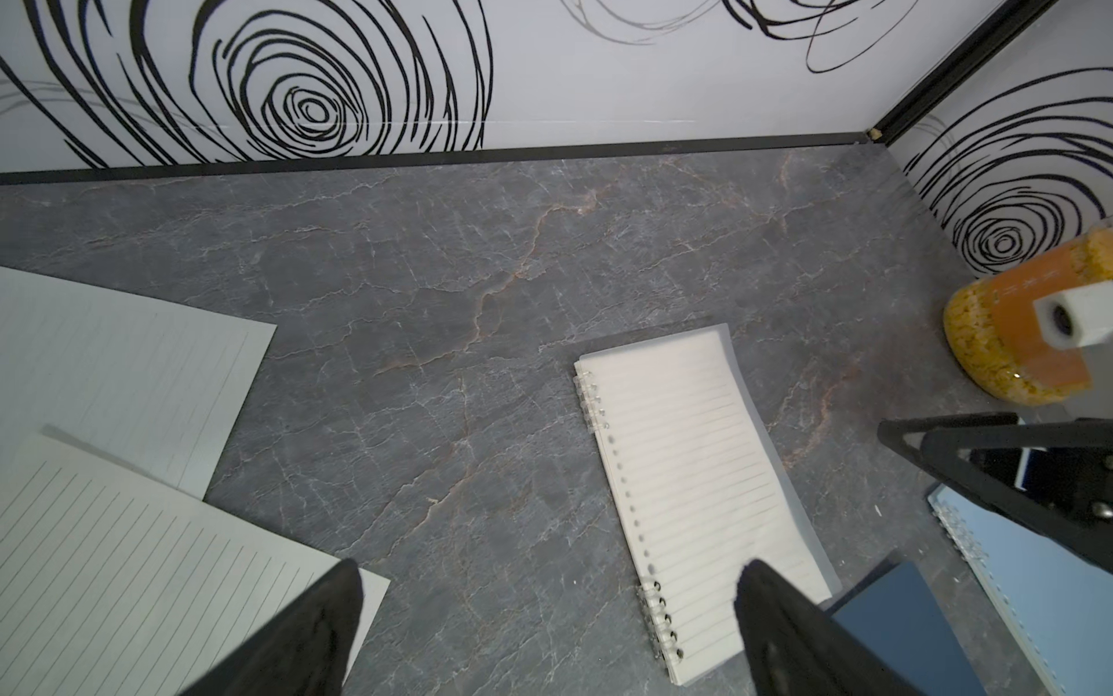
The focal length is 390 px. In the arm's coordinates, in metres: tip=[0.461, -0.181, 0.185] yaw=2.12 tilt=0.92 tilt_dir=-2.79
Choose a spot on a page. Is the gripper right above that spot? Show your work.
Page: at (133, 370)
Spot straight below the gripper: (483, 551)
Error right in the image ≈ -0.221 m
Error up in the image ≈ 0.095 m
Image right, in the arm's axes = (cos(yaw), sin(yaw)) = (cos(2.12), sin(2.12)) = (-0.522, 0.853)
Image up, in the arm's axes = (-sin(yaw), cos(yaw)) = (-0.853, -0.522)
Move = error right · image right + error up · image up = -0.221 · (-0.522, 0.853) + 0.095 · (-0.853, -0.522) = (0.034, -0.238) m
New position = tip + move = (0.461, -0.181) + (0.034, -0.238) = (0.495, -0.419) m
Length of the move = √(0.034² + (-0.238)²) = 0.240 m
Lined up (within 0.02 m)? 0.240 ≥ 0.02, so no
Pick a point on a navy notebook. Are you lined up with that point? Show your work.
Navy notebook: at (894, 617)
Spot straight below the gripper: (483, 551)
Error right in the image ≈ 0.318 m
Error up in the image ≈ -0.045 m
Image right, in the arm's axes = (cos(yaw), sin(yaw)) = (cos(2.12), sin(2.12)) = (-0.522, 0.853)
Image up, in the arm's axes = (-sin(yaw), cos(yaw)) = (-0.853, -0.522)
Move = error right · image right + error up · image up = 0.318 · (-0.522, 0.853) + (-0.045) · (-0.853, -0.522) = (-0.128, 0.295) m
New position = tip + move = (0.461, -0.181) + (-0.128, 0.295) = (0.333, 0.114) m
Length of the move = √((-0.128)² + 0.295²) = 0.322 m
Lined up (within 0.02 m)? 0.322 ≥ 0.02, so no
